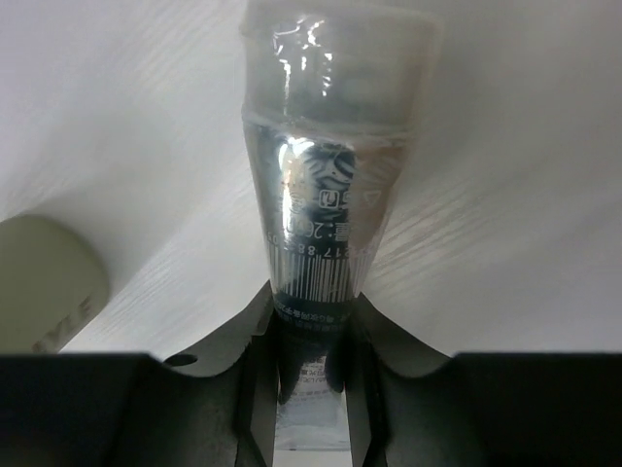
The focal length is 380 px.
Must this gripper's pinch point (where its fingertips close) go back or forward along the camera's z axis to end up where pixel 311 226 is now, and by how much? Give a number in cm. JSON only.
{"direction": "back", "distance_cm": 5.4}

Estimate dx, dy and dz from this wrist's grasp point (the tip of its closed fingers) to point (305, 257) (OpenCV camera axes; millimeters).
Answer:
(-1, -14, -50)

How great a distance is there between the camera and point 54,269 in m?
0.182

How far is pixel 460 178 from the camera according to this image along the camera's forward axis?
0.158 m

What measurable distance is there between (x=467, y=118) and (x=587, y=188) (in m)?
0.057

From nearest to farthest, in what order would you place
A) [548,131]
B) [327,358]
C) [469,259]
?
1. [327,358]
2. [548,131]
3. [469,259]

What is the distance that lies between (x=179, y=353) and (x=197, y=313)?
0.469ft

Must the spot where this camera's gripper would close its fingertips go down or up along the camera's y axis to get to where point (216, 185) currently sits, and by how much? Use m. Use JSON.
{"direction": "up", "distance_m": 0.044}

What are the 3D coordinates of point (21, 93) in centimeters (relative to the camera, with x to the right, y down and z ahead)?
(-13.2, -6.5, 17.0)

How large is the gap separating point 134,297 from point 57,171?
0.253ft

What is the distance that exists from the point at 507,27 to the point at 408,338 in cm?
11.5

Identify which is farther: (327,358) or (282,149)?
(327,358)

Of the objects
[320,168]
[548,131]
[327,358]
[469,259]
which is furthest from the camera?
[469,259]

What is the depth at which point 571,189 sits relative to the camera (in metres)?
0.153

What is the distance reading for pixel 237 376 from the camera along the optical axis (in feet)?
0.219

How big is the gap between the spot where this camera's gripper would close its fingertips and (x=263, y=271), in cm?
5.2

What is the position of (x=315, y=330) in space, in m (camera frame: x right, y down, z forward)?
(0.000, 0.026, 0.108)

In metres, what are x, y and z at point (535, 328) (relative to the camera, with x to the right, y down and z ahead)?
(0.109, 0.045, 0.186)

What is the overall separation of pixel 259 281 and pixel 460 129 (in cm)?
11.9

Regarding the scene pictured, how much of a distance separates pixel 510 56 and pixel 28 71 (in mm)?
198

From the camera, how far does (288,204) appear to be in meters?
0.095

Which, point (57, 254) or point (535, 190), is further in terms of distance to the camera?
point (57, 254)

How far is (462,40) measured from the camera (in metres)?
0.135

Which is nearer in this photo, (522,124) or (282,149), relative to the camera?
(282,149)

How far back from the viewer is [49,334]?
0.175 meters

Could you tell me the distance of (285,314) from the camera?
0.109 meters

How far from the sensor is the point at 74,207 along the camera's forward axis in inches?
7.65
